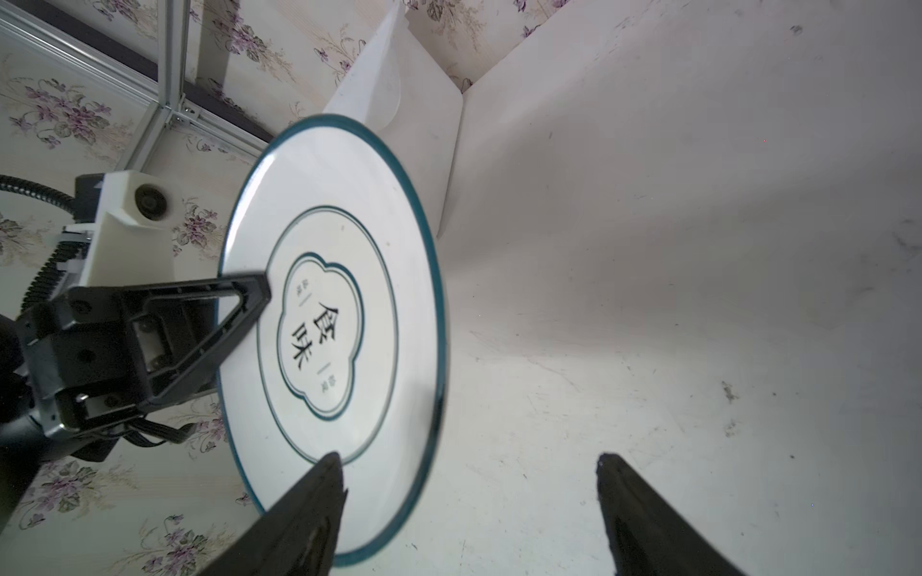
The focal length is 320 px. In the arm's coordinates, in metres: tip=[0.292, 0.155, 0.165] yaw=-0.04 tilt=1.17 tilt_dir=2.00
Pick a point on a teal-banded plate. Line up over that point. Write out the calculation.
Teal-banded plate: pixel (334, 377)
Going straight down, the gripper lands at: (659, 469)
Offset right in the picture ≈ -0.070 m
Offset up in the picture ≈ 0.035 m
Picture right, in the arm's axes = (cos(yaw), sin(yaw)) = (cos(-0.04), sin(-0.04)) = (0.999, -0.040)
Picture up, in the arm's axes = (-sin(yaw), cos(yaw)) = (0.040, 0.999)
Move = offset right · picture right + offset up · picture up = -0.070 · (0.999, -0.040) + 0.035 · (0.040, 0.999) = (-0.069, 0.038) m
New position = tip + move = (0.292, 0.155) + (-0.069, 0.038) = (0.223, 0.193) m
Length of the move = √((-0.069)² + 0.038²) = 0.079 m
Lined up already (within 0.02 m)? 0.079 ≥ 0.02, so no
